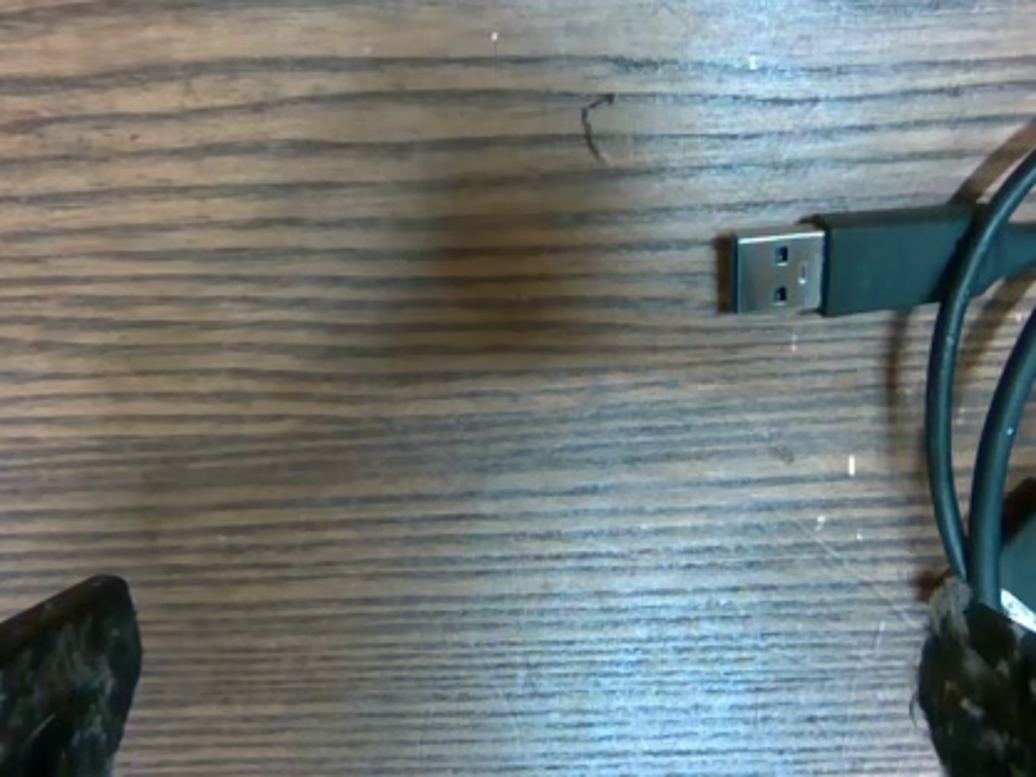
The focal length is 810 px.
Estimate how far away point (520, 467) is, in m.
0.13
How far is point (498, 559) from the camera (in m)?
0.14
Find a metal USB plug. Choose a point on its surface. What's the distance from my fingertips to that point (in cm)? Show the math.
Where the fingertips would meet: at (533, 630), depth ≈ 9.5 cm
Metal USB plug: at (778, 254), depth ≈ 12.1 cm
Ahead = object depth − fingertip depth = 12.1 − 9.5 = 2.6 cm
Right of the fingertips ≈ 3.6 cm
Down from the fingertips ≈ -4.7 cm
Distance = √(ahead² + right² + down²) = √(2.6² + 3.6² + (-4.7)²) = 6.5 cm
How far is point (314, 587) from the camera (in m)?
0.14
